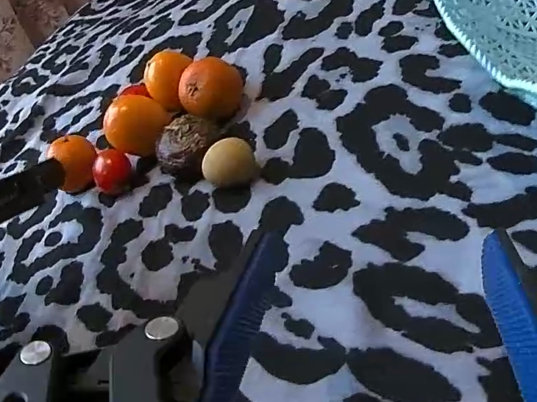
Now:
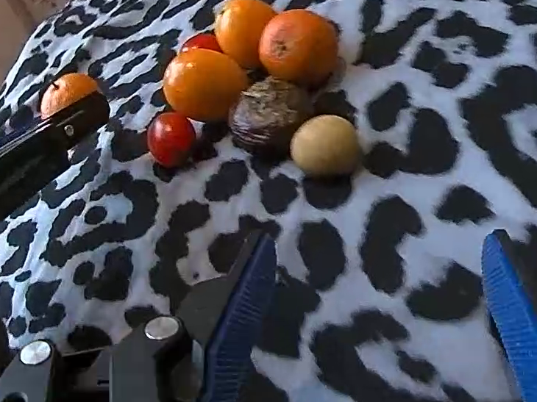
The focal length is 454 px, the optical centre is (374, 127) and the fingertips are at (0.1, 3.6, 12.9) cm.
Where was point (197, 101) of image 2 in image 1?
[129, 137]
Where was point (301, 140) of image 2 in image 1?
[207, 159]
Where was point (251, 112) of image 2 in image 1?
[171, 142]
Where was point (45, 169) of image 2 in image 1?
[13, 206]
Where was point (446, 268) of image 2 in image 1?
[319, 247]
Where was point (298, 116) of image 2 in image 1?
[206, 141]
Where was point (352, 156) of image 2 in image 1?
[249, 169]
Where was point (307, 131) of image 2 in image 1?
[212, 151]
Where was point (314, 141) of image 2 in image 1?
[216, 158]
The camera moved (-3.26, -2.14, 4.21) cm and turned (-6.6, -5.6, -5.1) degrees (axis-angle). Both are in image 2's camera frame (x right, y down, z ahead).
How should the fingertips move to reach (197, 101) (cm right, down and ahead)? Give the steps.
Same point in image 1: (129, 137)
Lens distortion: significant, but it mostly cancels in the depth
Corrected for the turn = (129, 137) rotated by (6.6, 5.6, 5.1) degrees = (185, 66)
Disparity in y = 66 − 101 = -35 px
Pixels from centre = 66 − 127 = -61 px
Depth = (focal length × move down − pixels from centre × move ahead) / disparity = (454 × (-2.14) − (-61) × 4.21) / (-35) = (-971.56 − (-256.81)) / (-35) = -714.75 / (-35) = 20.4 cm
Right of the camera ≈ -8.4 cm
Down from the camera ≈ -1.2 cm
From the fingertips = (right, down, depth) − fingertips = (-8.4, -1.2, 20.4) − (0.1, 3.6, 12.9) = (-8.5, -4.8, 7.5) cm
Between the fingers? no
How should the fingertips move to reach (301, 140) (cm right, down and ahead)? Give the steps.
Same point in image 1: (207, 159)
Lens distortion: small
Corrected for the turn = (207, 159) rotated by (6.6, 5.6, 5.1) degrees = (256, 94)
Disparity in y = 94 − 140 = -46 px
Pixels from centre = 94 − 127 = -33 px
Depth = (focal length × move down − pixels from centre × move ahead) / disparity = (454 × (-2.14) − (-33) × 4.21) / (-46) = (-971.56 − (-138.93)) / (-46) = -832.63 / (-46) = 18.1 cm
Right of the camera = (x − centre x) × depth / focal length = (301 − 374) × 18.1 / 454 = -2.9 cm
Down from the camera = (y − centre y) × depth / focal length = (140 − 127) × 18.1 / 454 = 0.5 cm
From the fingertips = (right, down, depth) − fingertips = (-2.9, 0.5, 18.1) − (0.1, 3.6, 12.9) = (-3.0, -3.1, 5.2) cm
Between the fingers? no
